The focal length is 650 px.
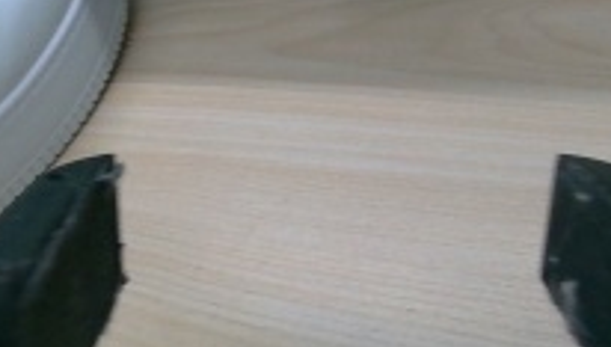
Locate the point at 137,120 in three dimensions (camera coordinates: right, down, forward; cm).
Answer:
(-6.3, -2.0, 23.9)

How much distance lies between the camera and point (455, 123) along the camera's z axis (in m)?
0.191

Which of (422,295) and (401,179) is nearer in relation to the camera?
(422,295)

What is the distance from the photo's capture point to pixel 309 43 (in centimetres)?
23.6

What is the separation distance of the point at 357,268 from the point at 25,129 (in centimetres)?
13.3

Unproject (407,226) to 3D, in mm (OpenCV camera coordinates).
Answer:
(27, 14, 173)

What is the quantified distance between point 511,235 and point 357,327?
0.044 m

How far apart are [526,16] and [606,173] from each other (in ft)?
0.448

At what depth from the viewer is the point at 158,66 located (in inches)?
10.14

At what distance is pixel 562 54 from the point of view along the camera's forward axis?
195mm

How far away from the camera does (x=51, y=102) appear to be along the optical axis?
0.233m

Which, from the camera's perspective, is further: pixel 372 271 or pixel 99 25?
pixel 99 25

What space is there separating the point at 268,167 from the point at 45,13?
0.109 m

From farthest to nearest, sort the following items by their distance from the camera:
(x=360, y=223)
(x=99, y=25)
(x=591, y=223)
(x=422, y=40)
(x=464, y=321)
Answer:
1. (x=99, y=25)
2. (x=422, y=40)
3. (x=360, y=223)
4. (x=464, y=321)
5. (x=591, y=223)

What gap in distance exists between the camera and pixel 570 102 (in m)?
0.183

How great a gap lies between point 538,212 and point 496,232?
0.038 ft

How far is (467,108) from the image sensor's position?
0.633 ft

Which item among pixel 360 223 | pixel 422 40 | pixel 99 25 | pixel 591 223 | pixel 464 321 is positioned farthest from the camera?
pixel 99 25

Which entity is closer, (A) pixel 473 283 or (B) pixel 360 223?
(A) pixel 473 283

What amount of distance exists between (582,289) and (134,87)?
7.96 inches

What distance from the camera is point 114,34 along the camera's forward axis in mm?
263

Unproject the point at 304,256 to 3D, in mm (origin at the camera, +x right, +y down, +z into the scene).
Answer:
(-1, 22, 177)

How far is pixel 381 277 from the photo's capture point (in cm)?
16.5
